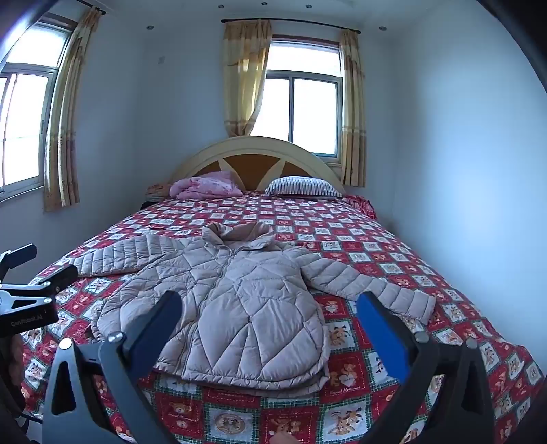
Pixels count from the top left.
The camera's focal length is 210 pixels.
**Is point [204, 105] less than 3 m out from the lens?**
Yep.

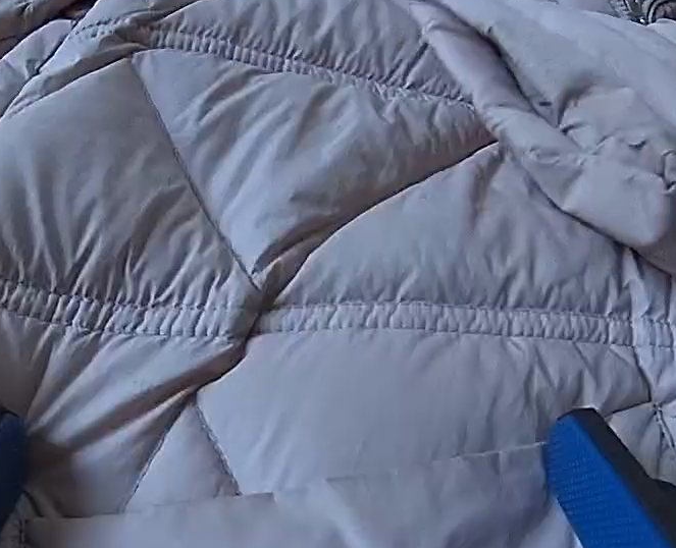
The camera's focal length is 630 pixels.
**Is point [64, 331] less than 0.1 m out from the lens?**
Nope.

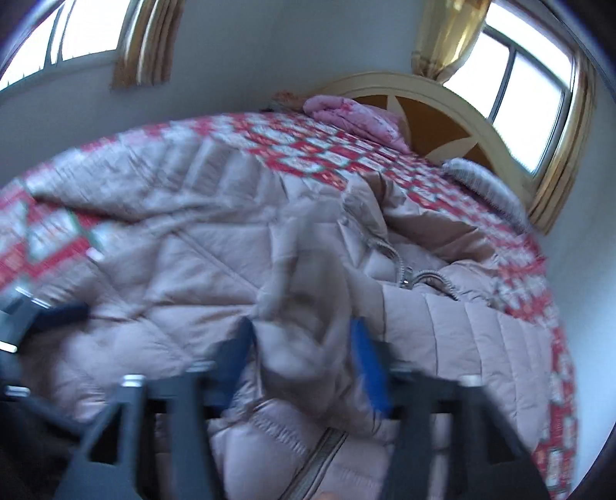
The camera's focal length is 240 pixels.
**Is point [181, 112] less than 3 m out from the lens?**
Yep.

